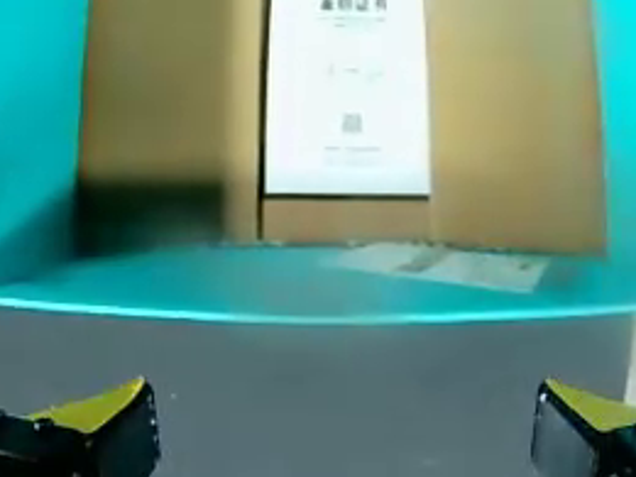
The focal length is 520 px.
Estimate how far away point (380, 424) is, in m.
0.352
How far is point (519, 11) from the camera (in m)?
0.343
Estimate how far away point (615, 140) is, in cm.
33.1
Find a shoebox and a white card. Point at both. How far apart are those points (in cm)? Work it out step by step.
Shoebox: pixel (409, 81), depth: about 34.5 cm
White card: pixel (343, 47), depth: about 34.5 cm
Gap across the image: about 5.1 cm
Depth gap = 34.5 - 34.5 = 0.0 cm
Straight-line distance = sqrt(gap across the image^2 + depth gap^2) = sqrt(5.1^2 + 0.0^2) = 5.1 cm
